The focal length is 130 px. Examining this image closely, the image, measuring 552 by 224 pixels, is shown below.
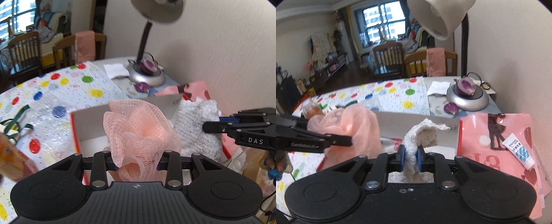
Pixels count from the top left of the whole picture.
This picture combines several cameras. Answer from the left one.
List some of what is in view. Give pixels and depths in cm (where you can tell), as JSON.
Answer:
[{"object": "white cloth", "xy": [197, 124], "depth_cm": 18.5}, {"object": "peach mesh bath pouf", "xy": [139, 131]}, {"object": "dotted cloth", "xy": [69, 86], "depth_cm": 40.3}]

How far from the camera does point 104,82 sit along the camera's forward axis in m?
0.448

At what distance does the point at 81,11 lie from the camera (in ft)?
4.109

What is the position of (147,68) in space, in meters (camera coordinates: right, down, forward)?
(0.040, -0.166, 0.447)

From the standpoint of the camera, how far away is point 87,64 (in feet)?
1.674

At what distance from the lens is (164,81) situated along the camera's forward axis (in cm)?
51.8

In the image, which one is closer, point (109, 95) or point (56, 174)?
point (56, 174)

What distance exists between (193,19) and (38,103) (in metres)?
0.664

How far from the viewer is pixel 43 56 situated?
122.6cm

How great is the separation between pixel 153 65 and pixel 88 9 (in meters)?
1.721

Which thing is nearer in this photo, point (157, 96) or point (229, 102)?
point (157, 96)

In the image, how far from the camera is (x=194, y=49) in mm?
465

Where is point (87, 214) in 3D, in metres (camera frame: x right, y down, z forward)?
(-0.019, 0.039, 0.036)

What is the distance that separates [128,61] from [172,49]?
0.221 m

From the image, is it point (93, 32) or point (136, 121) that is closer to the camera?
point (136, 121)

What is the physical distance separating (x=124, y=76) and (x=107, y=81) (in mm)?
77

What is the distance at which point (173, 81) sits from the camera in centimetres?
55.0

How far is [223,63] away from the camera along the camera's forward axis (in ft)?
1.302
